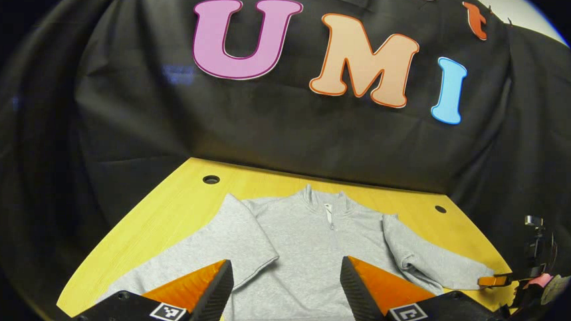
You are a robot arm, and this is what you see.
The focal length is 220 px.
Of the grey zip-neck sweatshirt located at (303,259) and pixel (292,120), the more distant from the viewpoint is pixel (292,120).
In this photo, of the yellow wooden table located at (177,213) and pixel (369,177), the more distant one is pixel (369,177).
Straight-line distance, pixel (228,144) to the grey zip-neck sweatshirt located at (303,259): 45.8 centimeters.
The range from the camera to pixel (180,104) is 59.9 centimeters.
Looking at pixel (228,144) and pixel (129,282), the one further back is pixel (228,144).
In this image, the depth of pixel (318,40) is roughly 49.5 centimeters.
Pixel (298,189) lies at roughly 62.4 centimeters from the camera.
